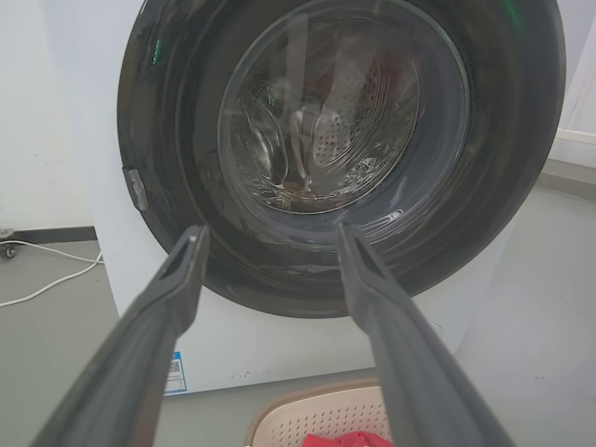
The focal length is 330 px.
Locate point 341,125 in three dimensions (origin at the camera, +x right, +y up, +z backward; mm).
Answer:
(60, 134, -444)

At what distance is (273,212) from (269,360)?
11.74 inches

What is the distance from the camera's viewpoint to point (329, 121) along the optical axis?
1.436 ft

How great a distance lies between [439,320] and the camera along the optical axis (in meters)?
0.639

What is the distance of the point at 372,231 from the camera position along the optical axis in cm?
47.9

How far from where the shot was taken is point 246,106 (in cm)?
38.5

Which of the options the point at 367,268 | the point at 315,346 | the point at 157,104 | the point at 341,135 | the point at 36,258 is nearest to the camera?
the point at 367,268

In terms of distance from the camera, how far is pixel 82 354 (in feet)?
2.260

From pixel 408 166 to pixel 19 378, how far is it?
85.5cm

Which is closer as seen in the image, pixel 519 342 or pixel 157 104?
pixel 157 104

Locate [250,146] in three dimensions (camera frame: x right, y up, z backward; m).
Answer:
(-0.062, 0.099, -0.417)

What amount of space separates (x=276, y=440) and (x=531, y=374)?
0.586 m

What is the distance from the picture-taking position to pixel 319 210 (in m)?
0.494

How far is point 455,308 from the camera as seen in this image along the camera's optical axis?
629 mm

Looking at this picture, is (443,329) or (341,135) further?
(443,329)

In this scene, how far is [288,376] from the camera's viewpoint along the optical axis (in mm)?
637

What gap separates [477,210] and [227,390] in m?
0.548

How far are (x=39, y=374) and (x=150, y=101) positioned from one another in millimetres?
678

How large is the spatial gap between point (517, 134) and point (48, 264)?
119.3 centimetres

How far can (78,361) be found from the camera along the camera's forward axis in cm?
66.2

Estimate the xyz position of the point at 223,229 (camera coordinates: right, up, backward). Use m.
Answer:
(-0.094, -0.007, -0.407)

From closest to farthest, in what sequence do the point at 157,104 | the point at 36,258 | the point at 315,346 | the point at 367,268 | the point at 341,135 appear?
the point at 367,268 < the point at 157,104 < the point at 341,135 < the point at 315,346 < the point at 36,258
